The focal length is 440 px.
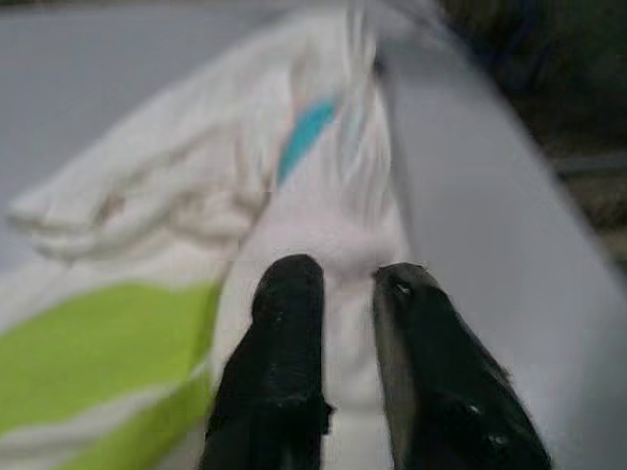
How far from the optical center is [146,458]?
16.4 cm

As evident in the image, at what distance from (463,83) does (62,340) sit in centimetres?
34.0

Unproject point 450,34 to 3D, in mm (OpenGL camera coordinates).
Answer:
(128, 187, -411)

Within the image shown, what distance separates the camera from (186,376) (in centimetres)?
18.4

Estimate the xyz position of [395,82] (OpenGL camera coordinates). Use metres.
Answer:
(0.067, 0.124, -0.358)

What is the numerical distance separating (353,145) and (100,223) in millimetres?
150

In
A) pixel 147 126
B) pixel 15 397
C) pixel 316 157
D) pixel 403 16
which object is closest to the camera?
pixel 15 397

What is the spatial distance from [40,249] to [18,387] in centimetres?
8.4

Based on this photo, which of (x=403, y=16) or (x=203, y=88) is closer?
(x=203, y=88)

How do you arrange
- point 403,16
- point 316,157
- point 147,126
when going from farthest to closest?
point 403,16, point 147,126, point 316,157

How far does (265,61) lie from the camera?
0.327 metres

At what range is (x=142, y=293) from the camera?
0.212 metres

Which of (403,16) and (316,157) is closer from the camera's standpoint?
(316,157)

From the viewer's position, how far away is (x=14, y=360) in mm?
187

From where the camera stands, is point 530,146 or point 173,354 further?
point 530,146

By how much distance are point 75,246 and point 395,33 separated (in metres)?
0.329

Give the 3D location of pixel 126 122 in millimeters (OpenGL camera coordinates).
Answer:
(-129, 77, -298)

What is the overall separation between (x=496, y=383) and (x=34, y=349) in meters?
0.199

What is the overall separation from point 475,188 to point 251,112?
6.44 inches

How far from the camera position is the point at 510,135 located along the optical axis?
324 millimetres

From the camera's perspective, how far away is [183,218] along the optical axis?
251mm

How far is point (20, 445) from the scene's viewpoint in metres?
0.166

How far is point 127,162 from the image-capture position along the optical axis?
10.71 inches
